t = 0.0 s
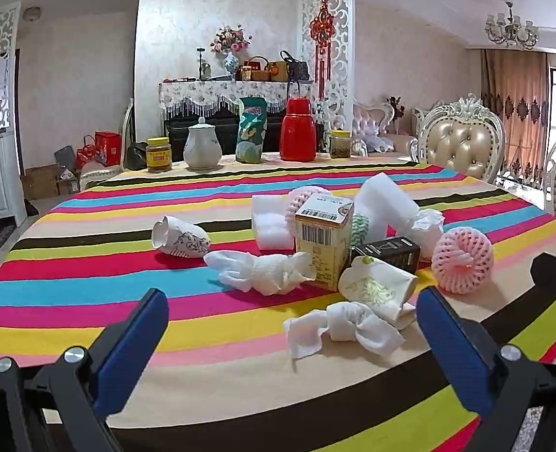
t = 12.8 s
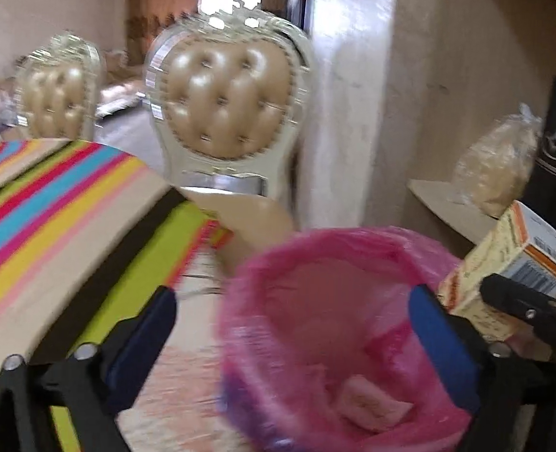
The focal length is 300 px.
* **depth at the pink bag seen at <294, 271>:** 27.2cm
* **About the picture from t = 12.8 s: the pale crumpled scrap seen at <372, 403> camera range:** 24.8cm
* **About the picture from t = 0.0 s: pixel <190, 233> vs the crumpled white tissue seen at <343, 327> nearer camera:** The crumpled white tissue seen at <343, 327>
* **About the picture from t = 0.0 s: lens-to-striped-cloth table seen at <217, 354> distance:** 24.7cm
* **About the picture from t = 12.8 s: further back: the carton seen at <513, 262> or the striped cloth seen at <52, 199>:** The striped cloth
